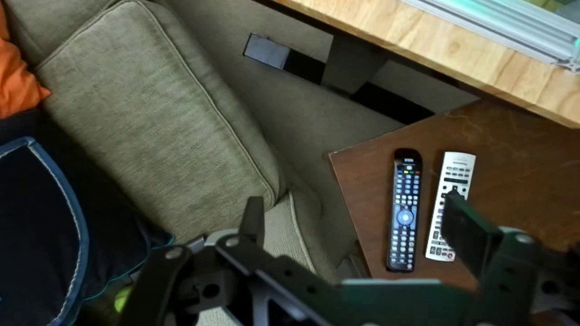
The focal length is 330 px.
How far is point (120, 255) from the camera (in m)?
0.650
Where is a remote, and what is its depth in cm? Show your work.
Position in the image: (401, 245)
Edges: (399, 271), (409, 148)
Size in the image = sqrt((409 - 399)^2 + (271 - 148)^2) = 123 px
Real size: about 21.9 cm
Distance = focal length * real size / size in the image = 330 * 21.9 / 123 = 58.8 cm
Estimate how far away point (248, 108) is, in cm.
117.7
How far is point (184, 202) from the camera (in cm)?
75.0
